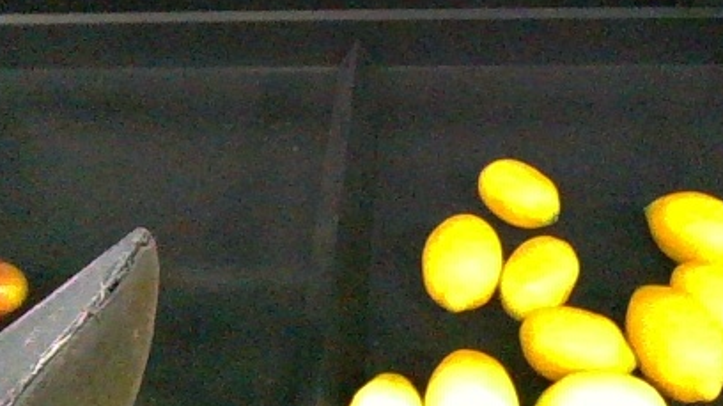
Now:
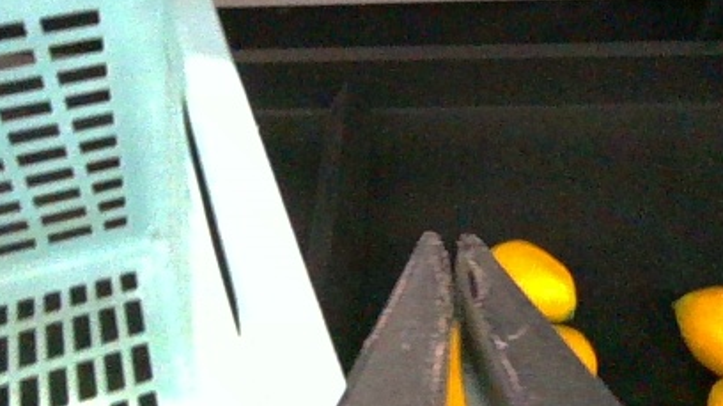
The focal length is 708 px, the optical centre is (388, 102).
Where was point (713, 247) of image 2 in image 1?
[683, 174]
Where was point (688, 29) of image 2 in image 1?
[664, 1]
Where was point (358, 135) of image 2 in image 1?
[368, 84]
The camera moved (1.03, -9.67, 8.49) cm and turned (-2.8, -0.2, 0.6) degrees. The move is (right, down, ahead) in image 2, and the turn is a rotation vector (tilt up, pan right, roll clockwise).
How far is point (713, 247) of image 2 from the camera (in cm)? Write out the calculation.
In image 1: (683, 174)
Lens distortion: small
With the camera's turn undone = (683, 174) rotated by (2.8, 0.2, -0.6) degrees = (685, 136)
Parallax in y = 136 - 247 = -111 px
Pixels from centre = 136 - 102 = 34 px
Depth = (focal length * move down - pixels from centre * move ahead) / parallax = (708 * (-9.67) - 34 * 8.49) / (-111) = (-6846.36 - 288.66) / (-111) = -7135.02 / (-111) = 64.3 cm
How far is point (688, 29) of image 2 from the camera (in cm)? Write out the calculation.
In image 1: (664, 1)
Lens distortion: small
With the camera's turn undone = (664, 1) rotated by (2.8, 0.2, -0.6) degrees = (668, -38)
Parallax in y = -38 - 29 = -67 px
Pixels from centre = -38 - 102 = -140 px
Depth = (focal length * move down - pixels from centre * move ahead) / parallax = (708 * (-9.67) - (-140) * 8.49) / (-67) = (-6846.36 - (-1188.6)) / (-67) = -5657.76 / (-67) = 84.4 cm
